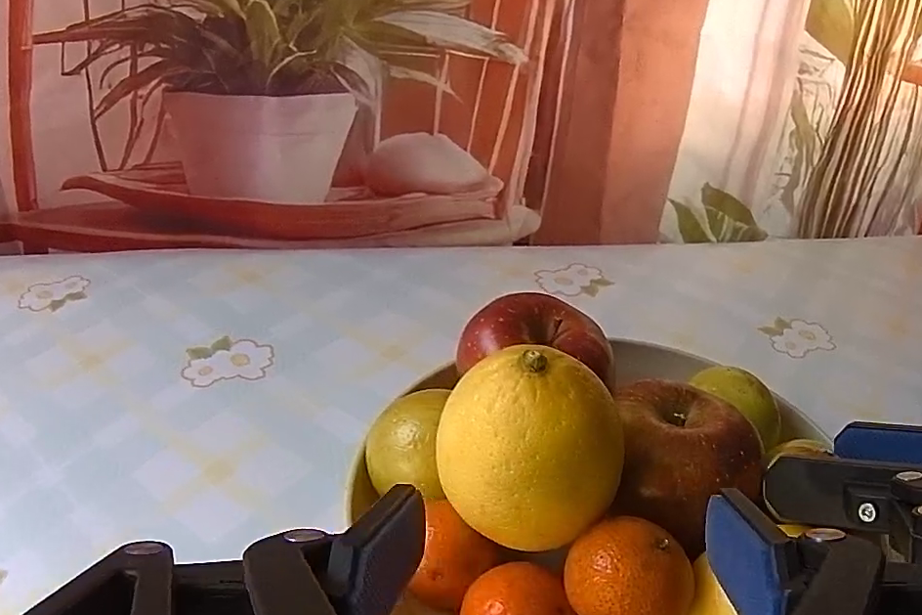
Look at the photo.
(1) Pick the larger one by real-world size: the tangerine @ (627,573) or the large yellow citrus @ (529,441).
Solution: The large yellow citrus
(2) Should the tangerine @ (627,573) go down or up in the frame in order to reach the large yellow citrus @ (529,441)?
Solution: Up
